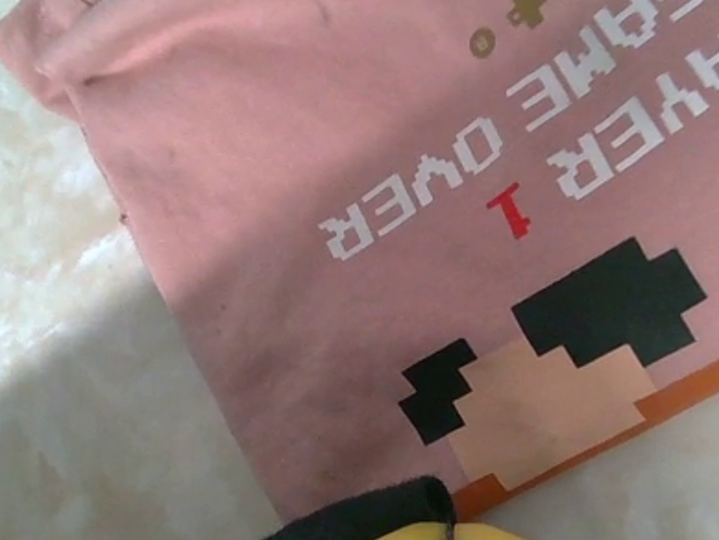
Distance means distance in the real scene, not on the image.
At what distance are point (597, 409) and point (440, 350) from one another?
4.2 centimetres

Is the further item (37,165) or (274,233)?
(37,165)

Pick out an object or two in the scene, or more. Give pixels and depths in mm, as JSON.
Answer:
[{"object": "dark pixel graphic", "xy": [605, 302], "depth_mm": 166}, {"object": "white text", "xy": [601, 61], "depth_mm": 167}]

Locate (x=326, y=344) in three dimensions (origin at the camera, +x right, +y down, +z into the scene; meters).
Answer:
(-0.009, 0.020, 0.200)

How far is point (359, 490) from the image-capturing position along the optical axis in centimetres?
20.1

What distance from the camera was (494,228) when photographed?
0.587ft

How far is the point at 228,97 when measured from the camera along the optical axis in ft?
0.70

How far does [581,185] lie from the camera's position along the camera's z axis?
0.17 m

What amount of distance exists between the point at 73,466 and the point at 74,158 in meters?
0.11

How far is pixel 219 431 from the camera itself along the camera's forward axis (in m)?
0.24

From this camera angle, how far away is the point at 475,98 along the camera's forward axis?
0.18 metres

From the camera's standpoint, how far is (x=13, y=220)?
29.1 centimetres

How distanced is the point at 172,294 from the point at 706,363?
0.15 meters

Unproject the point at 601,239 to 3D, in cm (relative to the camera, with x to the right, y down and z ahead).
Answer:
(5.7, -0.7, 16.6)

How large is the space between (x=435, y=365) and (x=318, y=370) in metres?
0.03

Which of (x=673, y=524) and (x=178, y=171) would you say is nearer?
(x=673, y=524)

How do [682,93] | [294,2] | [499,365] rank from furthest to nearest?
[294,2] → [499,365] → [682,93]

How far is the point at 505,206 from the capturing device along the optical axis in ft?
0.58
